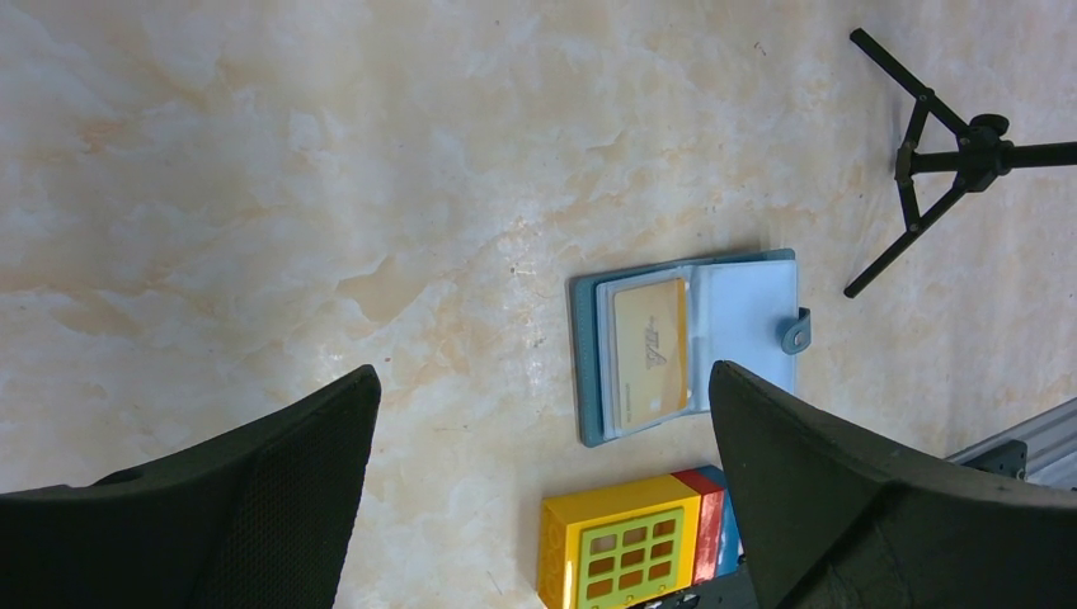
Should someone behind the camera, looking the same way, grab the thin black stand @ (x=984, y=157) with their left or right hand if they want to reach across their body? Left.
If the gripper is at the image centre, which way, right or left, must it move in the image to reach the thin black stand @ (x=984, y=157)? Right.
